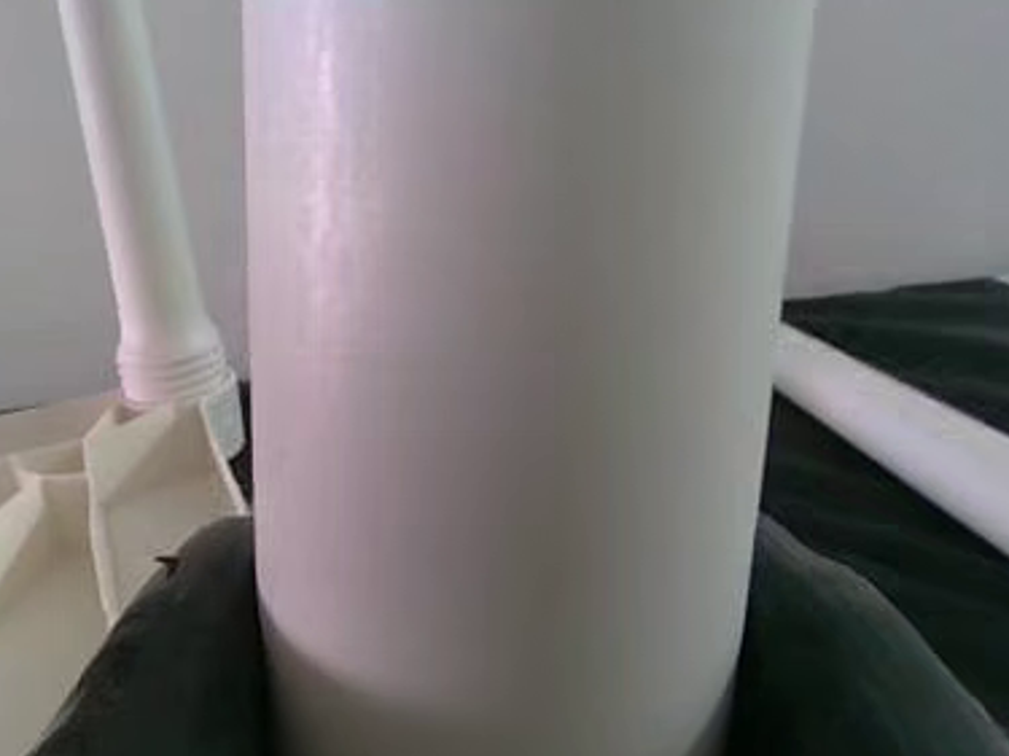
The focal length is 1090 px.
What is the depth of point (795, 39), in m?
0.064
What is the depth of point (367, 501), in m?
0.066
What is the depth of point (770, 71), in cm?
6.3
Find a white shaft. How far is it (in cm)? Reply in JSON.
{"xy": [528, 49], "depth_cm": 5.8}
